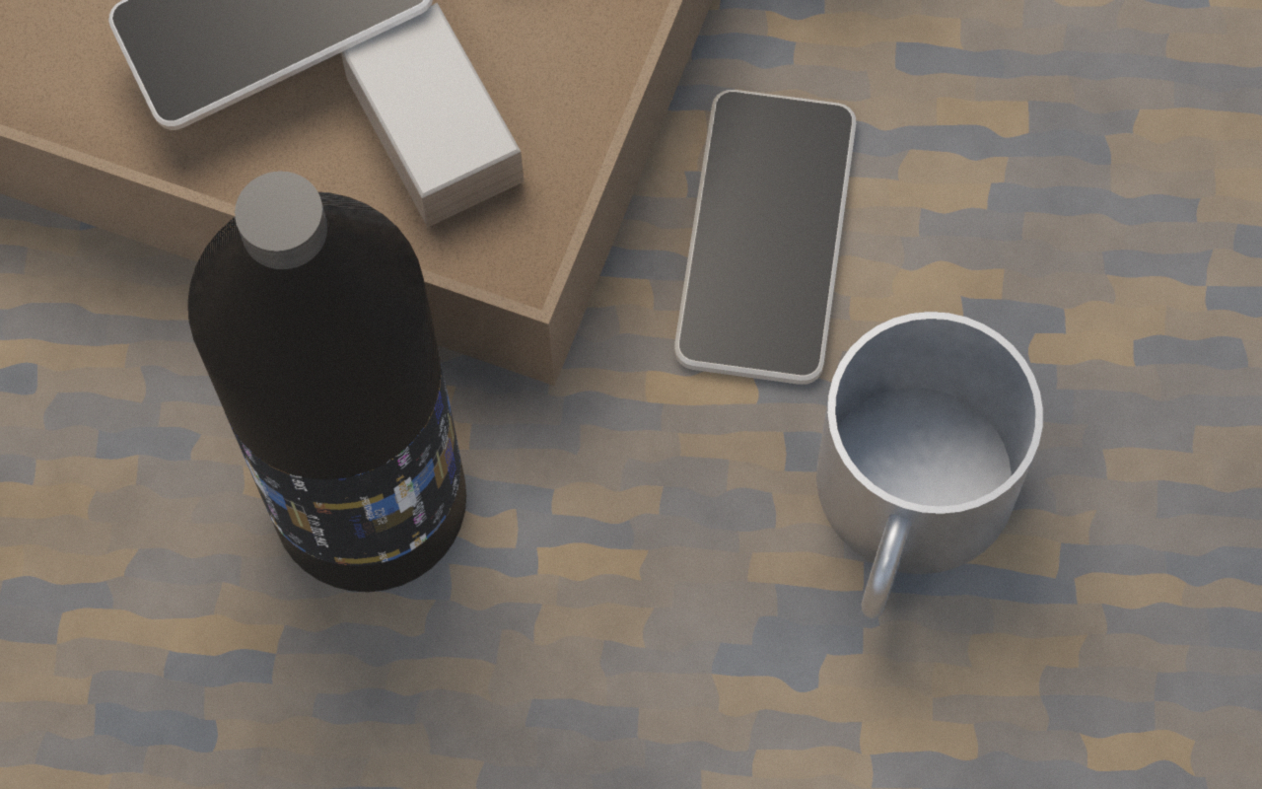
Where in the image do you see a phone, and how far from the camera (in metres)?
(766, 237), 1.245 metres

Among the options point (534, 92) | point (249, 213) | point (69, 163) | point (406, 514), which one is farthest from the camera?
point (534, 92)

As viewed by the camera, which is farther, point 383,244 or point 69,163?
point 69,163

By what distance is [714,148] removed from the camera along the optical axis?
1.262 metres

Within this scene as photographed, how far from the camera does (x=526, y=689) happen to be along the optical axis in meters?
1.179

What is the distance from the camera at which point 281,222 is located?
3.012 feet

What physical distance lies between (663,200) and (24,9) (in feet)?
1.065

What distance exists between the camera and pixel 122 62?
4.220ft

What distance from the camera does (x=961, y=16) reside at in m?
1.295

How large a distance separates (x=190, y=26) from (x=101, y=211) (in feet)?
0.314

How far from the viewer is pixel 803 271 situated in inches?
48.78

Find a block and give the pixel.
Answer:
(433, 115)

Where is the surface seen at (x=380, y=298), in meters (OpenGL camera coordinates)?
(-0.090, 0.035, -0.967)

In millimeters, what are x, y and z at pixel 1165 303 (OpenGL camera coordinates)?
(247, 42, -1241)

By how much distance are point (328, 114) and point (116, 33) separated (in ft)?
0.346

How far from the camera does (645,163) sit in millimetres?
1267

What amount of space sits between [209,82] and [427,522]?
0.245m

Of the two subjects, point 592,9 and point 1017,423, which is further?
point 592,9

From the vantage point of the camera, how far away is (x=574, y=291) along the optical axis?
3.920ft
